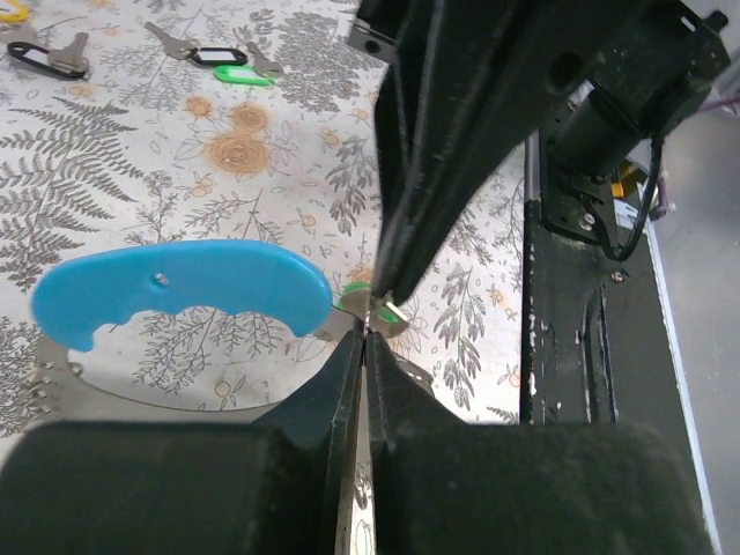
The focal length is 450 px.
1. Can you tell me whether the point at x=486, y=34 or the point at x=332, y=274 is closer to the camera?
The point at x=486, y=34
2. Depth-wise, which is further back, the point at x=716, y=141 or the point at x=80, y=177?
The point at x=716, y=141
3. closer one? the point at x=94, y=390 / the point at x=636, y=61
The point at x=94, y=390
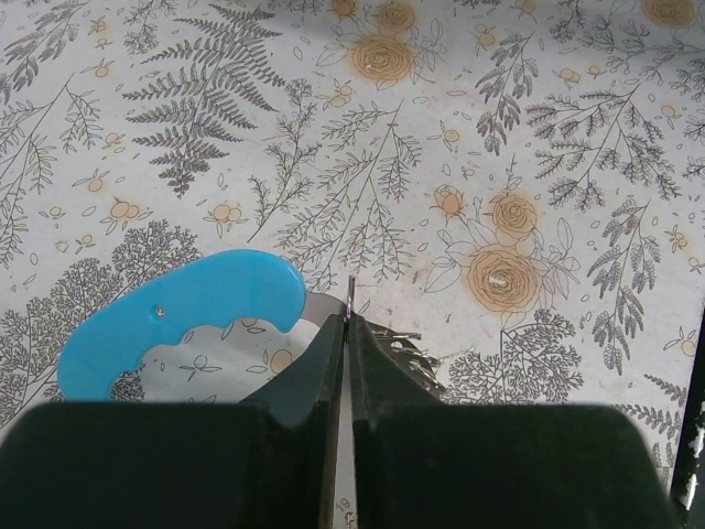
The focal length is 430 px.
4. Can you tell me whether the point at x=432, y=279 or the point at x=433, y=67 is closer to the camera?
The point at x=432, y=279
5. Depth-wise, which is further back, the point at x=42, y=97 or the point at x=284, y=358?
The point at x=42, y=97
